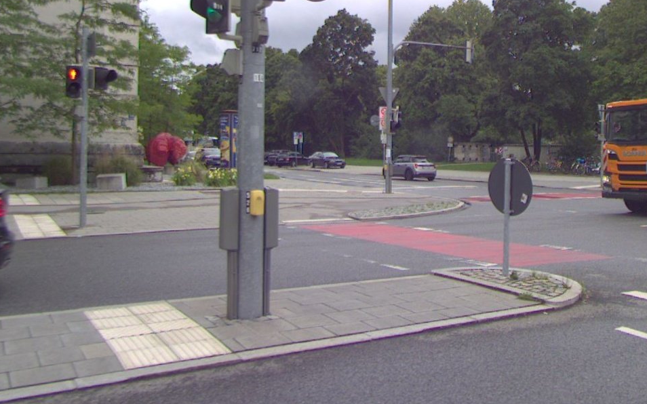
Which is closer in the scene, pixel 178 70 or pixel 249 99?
pixel 249 99

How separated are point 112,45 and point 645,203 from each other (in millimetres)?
16451

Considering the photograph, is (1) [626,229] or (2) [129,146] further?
(2) [129,146]

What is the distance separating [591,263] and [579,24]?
4530 centimetres

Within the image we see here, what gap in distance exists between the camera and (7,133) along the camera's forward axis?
78.9 feet

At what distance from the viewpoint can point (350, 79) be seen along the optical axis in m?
77.4

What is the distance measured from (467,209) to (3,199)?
1239cm

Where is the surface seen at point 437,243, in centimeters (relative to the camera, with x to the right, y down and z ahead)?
(178, 61, 1037)

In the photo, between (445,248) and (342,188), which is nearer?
(445,248)

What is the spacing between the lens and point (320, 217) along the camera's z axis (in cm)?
1493

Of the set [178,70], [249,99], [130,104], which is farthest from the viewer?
[178,70]

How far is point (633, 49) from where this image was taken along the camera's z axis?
1633 inches

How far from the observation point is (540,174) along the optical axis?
37545 mm

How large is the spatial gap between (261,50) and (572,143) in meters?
45.1

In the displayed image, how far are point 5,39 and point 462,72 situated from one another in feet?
159

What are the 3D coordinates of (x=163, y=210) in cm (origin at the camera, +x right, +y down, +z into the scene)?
(-361, 15, 1570)

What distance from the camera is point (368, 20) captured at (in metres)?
77.2

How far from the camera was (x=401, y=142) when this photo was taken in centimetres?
6406

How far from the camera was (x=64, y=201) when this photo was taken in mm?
6891

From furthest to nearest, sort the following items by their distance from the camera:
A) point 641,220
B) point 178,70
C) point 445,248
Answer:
point 178,70 → point 641,220 → point 445,248

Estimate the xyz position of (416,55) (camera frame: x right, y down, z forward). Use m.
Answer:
(9.38, -14.08, 65.51)

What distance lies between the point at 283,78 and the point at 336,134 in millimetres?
8900

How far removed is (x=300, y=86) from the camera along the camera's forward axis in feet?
261
